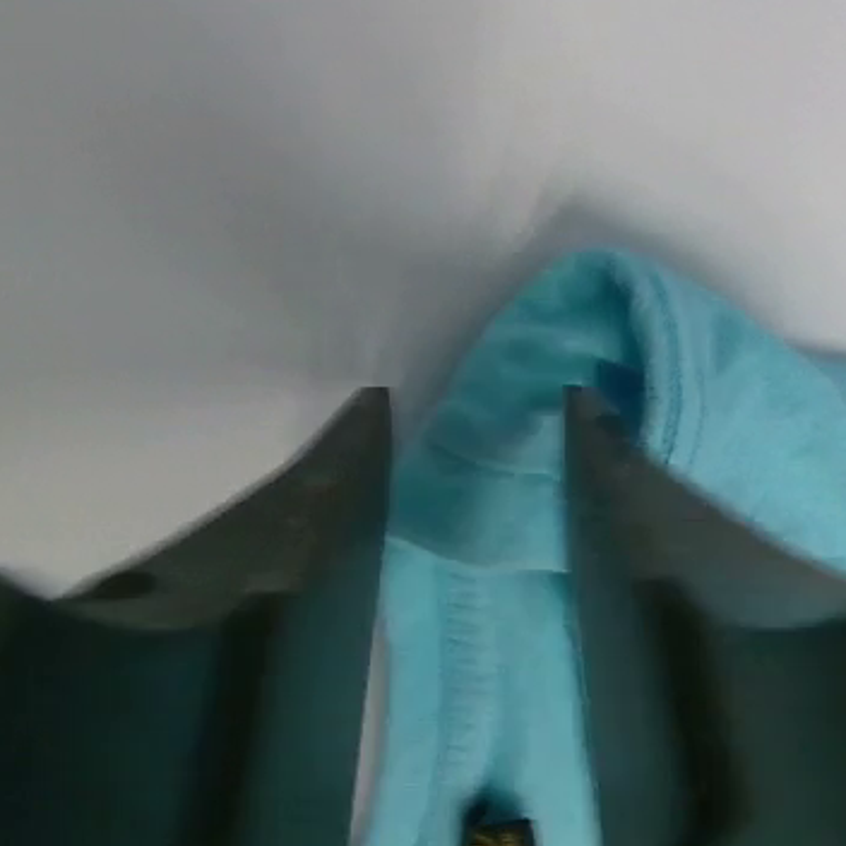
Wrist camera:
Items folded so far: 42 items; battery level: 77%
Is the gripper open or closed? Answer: Open
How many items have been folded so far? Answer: So far, 42 items have been folded.
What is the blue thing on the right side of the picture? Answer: It is a piece of fabric with stitched seams, possibly a garment.
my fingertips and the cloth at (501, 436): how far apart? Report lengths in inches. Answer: 0.4
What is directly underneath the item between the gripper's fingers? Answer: A pale, plain surface
